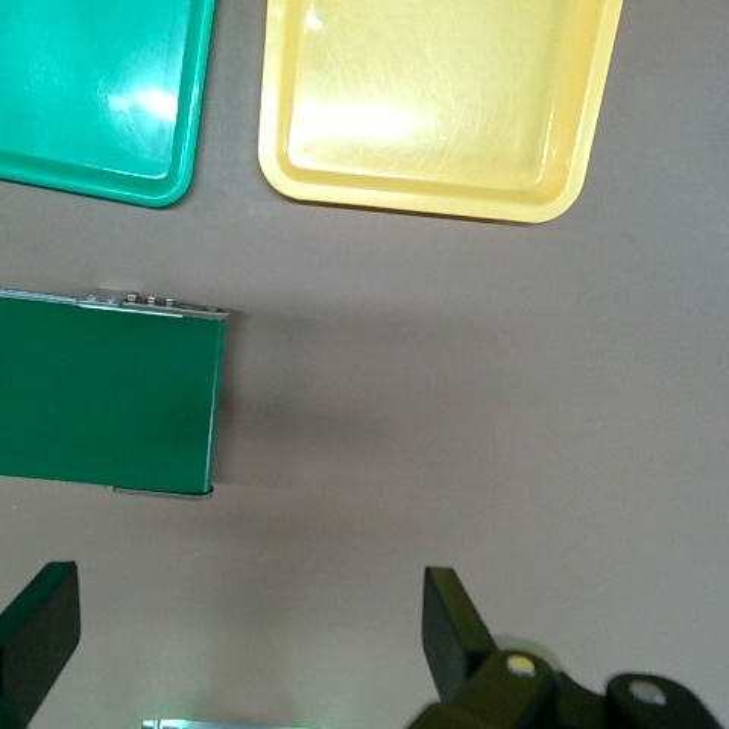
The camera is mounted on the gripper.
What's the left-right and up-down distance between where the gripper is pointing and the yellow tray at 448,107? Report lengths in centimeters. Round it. 14 cm right, 23 cm up
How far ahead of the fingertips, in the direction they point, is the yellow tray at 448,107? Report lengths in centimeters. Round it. 34 cm
